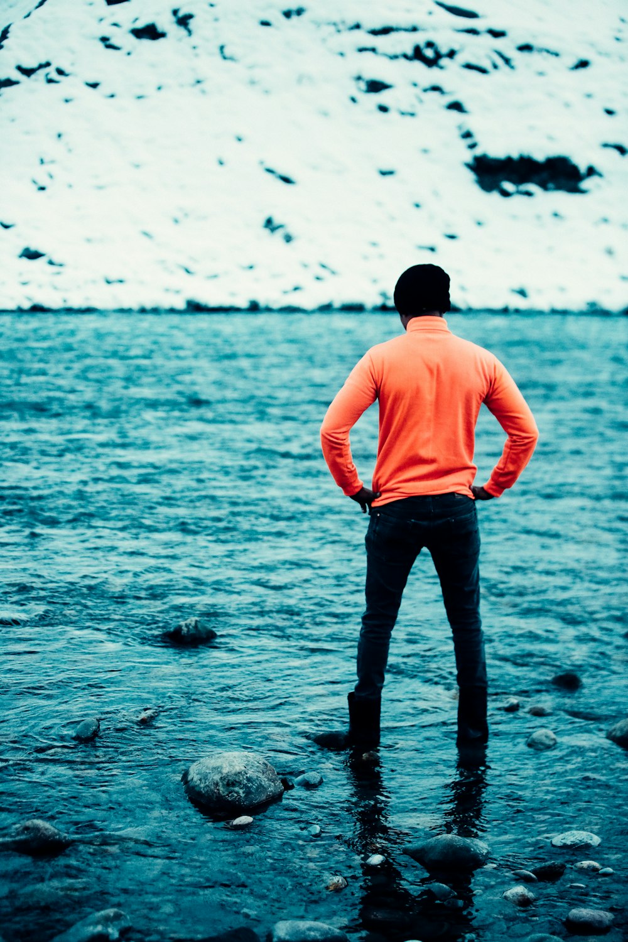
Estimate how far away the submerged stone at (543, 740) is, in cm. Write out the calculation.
Edges: (525, 741), (557, 741)
True size ≈ 16.3 cm
Size in pixels = 557 - 525 = 32 px
Focal length ≈ 960 px
Depth = focal length · true size / size in pixels = 960 · 16.3 / 32 = 489.0 cm
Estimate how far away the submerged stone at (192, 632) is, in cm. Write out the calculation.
Edges: (162, 635), (216, 634)
True size ≈ 33.8 cm
Size in pixels = √((216 - 162)² + (635 - 634)²) = 54 px
Depth = focal length · true size / size in pixels = 960 · 33.8 / 54 = 600.9 cm
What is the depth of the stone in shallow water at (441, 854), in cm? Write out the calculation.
Edges: (402, 851), (489, 853)
True size ≈ 34.1 cm
Size in pixels = √((489 - 402)² + (853 - 851)²) = 87 px
Depth = focal length · true size / size in pixels = 960 · 34.1 / 87 = 376.3 cm
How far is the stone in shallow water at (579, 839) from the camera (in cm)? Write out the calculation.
Edges: (551, 839), (601, 840)
True size ≈ 20.5 cm
Size in pixels = √((601 - 551)² + (840 - 839)²) = 50 px
Depth = focal length · true size / size in pixels = 960 · 20.5 / 50 = 393.6 cm
